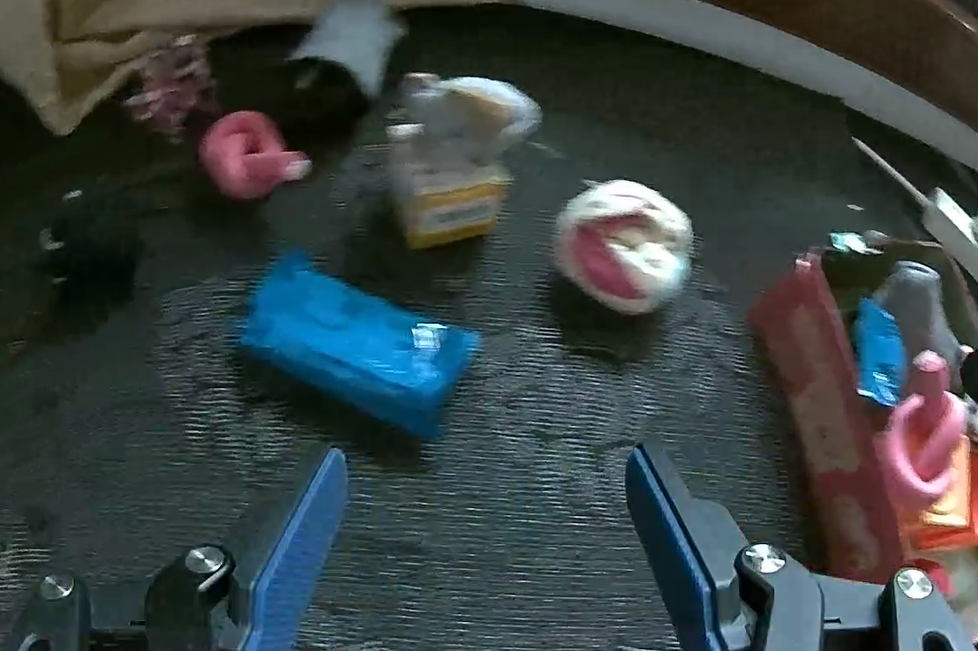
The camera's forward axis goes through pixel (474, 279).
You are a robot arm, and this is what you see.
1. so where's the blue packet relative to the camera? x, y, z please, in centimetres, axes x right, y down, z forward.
(-5.4, 1.6, 22.9)
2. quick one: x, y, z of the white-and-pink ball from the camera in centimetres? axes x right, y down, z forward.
(6.8, -3.1, 25.9)
